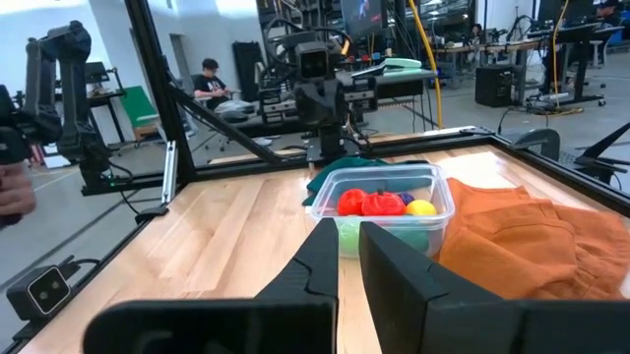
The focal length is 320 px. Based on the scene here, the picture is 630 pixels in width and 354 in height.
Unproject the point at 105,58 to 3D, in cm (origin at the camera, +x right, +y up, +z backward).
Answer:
(-283.7, 167.3, -437.2)

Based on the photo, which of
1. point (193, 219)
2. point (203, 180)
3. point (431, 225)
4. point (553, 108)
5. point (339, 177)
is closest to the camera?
point (431, 225)

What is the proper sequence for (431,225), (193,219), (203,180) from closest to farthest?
1. (431,225)
2. (193,219)
3. (203,180)

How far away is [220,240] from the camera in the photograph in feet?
1.65

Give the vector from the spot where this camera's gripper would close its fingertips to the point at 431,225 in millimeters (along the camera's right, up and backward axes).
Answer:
(117, -30, -237)

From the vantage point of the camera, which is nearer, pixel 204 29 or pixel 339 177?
pixel 339 177

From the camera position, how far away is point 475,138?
0.74 meters

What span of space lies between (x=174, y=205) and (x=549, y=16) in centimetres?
485.6

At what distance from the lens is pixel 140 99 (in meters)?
4.49

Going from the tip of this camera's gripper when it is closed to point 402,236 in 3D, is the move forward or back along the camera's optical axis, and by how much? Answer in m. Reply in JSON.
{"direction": "forward", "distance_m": 0.257}

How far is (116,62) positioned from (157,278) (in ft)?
16.71

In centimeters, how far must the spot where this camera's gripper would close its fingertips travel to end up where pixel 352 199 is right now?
35.0

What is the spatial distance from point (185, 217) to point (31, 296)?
261 millimetres

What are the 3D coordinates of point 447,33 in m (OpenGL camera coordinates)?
(1.958, 2.135, -4.653)

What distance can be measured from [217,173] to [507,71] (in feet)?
14.57

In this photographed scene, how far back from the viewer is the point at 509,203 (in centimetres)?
46.3

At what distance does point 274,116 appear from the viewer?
1.710 ft

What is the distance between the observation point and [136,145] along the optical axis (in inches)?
182.93

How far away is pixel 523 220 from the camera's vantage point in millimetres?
358

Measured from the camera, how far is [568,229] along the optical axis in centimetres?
32.7

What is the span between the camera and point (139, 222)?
62.3 centimetres

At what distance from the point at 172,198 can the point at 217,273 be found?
34.2 cm

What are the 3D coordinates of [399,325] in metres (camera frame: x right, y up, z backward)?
(0.020, -0.034, -0.075)

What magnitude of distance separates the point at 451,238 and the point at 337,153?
1.516 feet

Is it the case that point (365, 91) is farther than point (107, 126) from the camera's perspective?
No

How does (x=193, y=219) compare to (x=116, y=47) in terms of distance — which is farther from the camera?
(x=116, y=47)

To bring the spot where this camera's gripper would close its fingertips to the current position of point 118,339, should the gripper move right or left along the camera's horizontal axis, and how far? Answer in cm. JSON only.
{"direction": "left", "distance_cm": 3.3}
